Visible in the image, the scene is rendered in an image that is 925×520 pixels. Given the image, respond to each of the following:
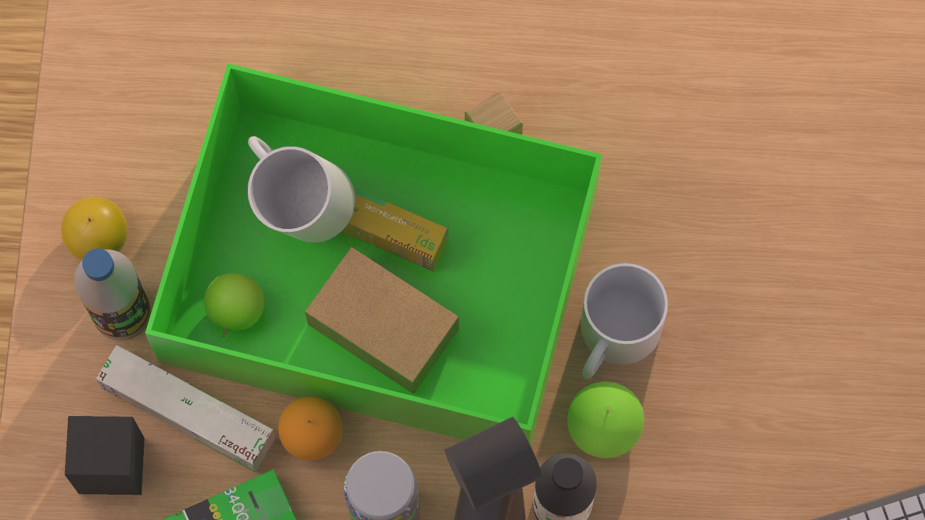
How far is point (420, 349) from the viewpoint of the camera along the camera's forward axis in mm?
2650

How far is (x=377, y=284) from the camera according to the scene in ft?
8.761

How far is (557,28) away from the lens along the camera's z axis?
2810 millimetres

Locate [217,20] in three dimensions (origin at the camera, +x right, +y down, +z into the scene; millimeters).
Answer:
(-268, -262, 2814)

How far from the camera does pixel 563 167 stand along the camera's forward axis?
2.699m

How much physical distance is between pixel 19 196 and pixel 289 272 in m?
0.922

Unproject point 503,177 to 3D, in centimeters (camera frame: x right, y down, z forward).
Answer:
(4.4, -8.9, 275.8)

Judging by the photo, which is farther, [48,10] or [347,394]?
[48,10]

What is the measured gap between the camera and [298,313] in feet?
8.910

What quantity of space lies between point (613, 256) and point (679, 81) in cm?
21.1

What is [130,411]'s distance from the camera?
2.689m

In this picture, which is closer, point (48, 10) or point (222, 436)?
point (222, 436)

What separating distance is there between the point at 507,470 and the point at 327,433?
43.4 cm

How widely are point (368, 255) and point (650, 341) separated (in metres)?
0.319

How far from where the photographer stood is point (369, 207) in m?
2.702

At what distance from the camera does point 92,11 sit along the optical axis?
9.246 ft
